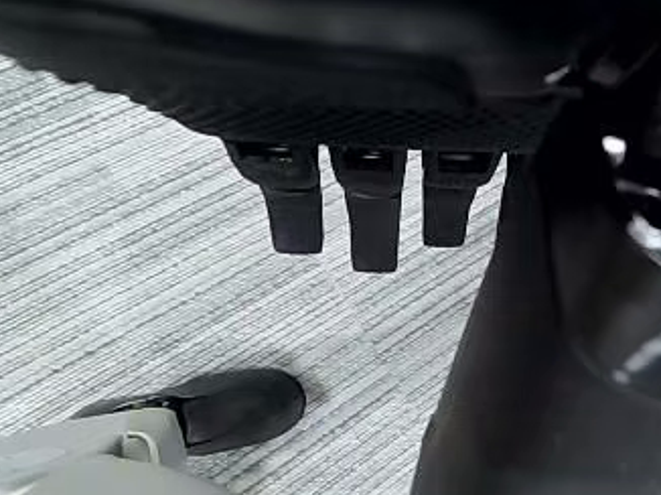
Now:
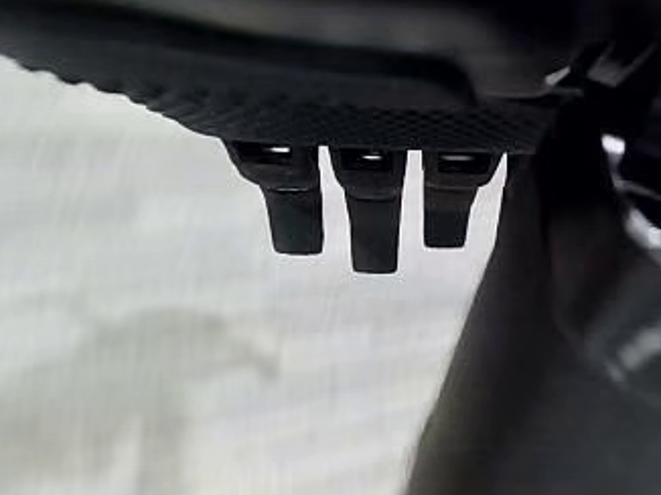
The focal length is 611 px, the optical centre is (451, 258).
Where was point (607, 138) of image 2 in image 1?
moved
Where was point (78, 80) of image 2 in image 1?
on the gripper
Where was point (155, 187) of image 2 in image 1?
out of view
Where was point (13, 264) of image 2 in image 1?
out of view
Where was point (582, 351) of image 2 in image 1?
on the gripper
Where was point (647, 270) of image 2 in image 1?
on the gripper
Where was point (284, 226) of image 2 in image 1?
on the gripper
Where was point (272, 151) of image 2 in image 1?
on the gripper
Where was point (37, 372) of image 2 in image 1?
out of view
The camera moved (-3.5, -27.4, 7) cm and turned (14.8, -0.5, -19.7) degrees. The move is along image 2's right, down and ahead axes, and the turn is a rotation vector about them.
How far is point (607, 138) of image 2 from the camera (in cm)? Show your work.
Match in image 1: it moved, so can't triangulate
Depth ≈ 7.3 cm
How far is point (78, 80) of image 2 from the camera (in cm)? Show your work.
Match in image 1: it moves with the camera, so can't triangulate
Depth ≈ 7.0 cm
